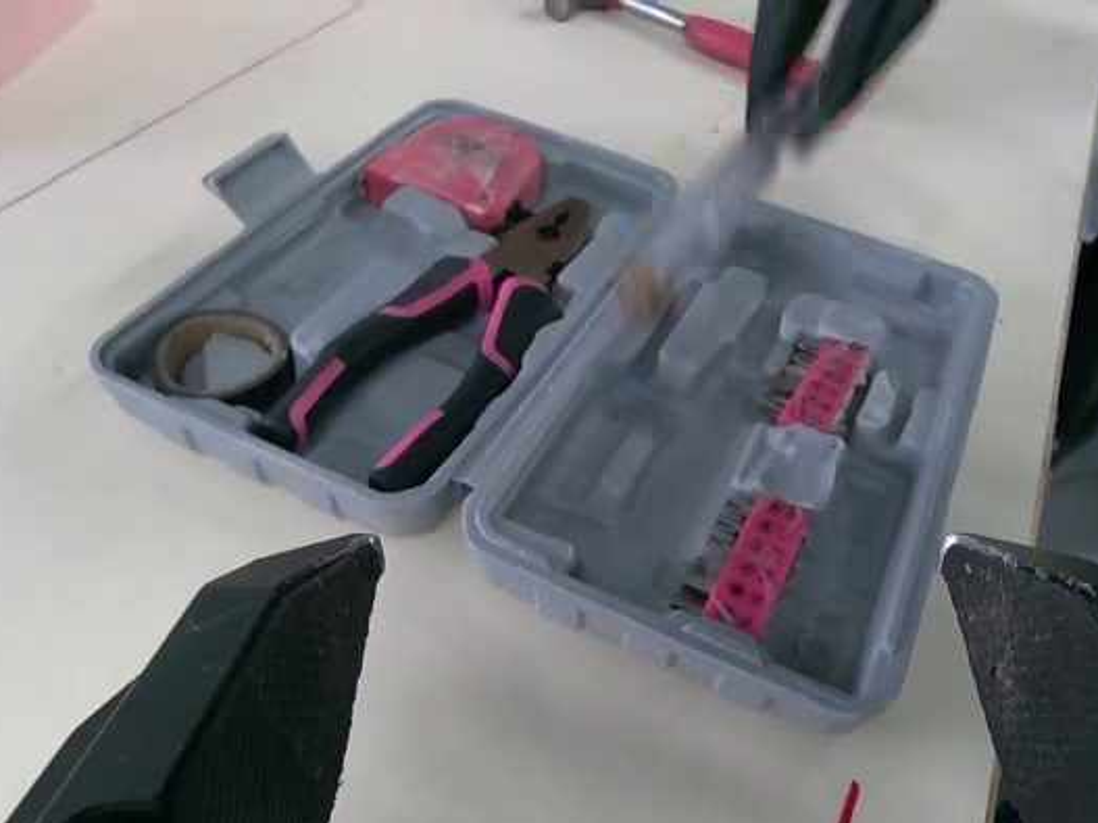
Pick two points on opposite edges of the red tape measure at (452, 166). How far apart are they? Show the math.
True size ≈ 6.0 cm
Edges: (391, 150), (540, 189)
Apparent size = √((540 − 391)² + (189 − 150)²) = 154 px
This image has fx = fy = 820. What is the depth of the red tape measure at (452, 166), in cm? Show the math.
Distance from the camera = focal length × true size ÷ apparent size = 820 × 6.0 ÷ 154 = 31.9 cm
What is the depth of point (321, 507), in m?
0.228
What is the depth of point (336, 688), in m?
0.086
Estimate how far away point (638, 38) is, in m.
0.446
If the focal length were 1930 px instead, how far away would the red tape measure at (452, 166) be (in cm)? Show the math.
Distance from the camera = focal length × true size ÷ apparent size = 1930 × 6.0 ÷ 154 = 75.2 cm
